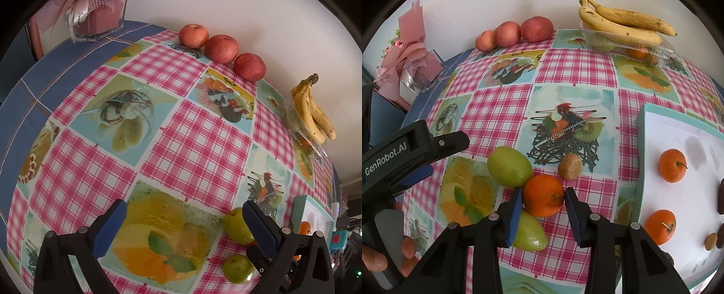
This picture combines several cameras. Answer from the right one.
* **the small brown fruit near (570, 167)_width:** 0.9 inches
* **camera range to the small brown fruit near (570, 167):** 4.9 inches
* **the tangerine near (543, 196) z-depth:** 4.3 inches
